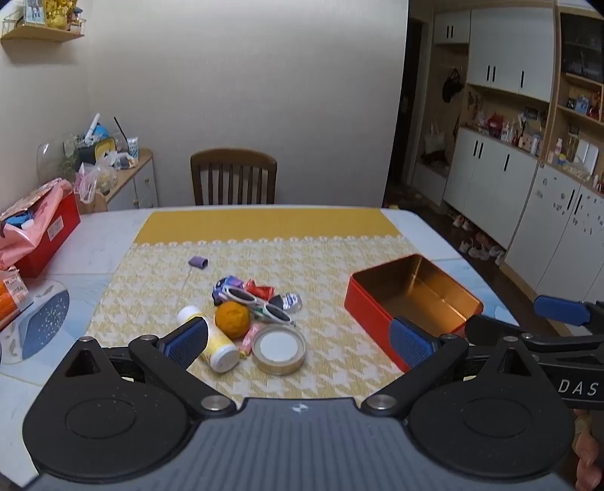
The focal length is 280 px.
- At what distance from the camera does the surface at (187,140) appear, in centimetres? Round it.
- The camera is 124cm from the surface at (187,140).
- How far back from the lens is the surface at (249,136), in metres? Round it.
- Around 1.29m.
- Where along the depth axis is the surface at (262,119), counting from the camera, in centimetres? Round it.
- It's roughly 126cm from the lens.
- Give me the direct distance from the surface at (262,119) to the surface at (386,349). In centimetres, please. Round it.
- approx 121cm
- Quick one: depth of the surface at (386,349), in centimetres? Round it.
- Depth: 39cm.
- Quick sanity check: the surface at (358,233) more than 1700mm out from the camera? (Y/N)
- N
